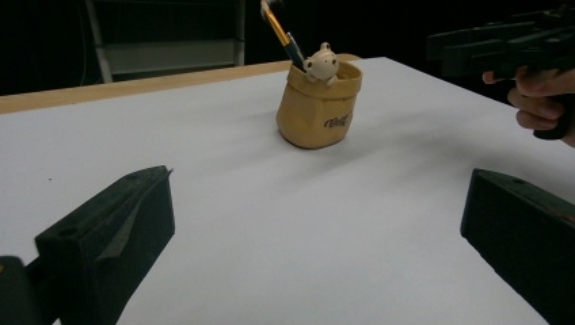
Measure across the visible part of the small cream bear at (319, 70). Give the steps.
Physical size ≈ 3.1 cm
Endpoints: (310, 80), (335, 55)
Size in the image = √((335 − 310)² + (80 − 55)²) = 35 px
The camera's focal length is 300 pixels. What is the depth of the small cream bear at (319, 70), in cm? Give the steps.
Depth = focal length × physical size ÷ size in the image = 300 × 3.1 ÷ 35 = 26.6 cm
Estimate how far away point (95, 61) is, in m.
1.454
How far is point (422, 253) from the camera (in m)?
0.223
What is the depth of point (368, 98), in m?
0.459
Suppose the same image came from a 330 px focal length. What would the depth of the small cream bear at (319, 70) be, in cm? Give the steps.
Depth = focal length × physical size ÷ size in the image = 330 × 3.1 ÷ 35 = 29.2 cm
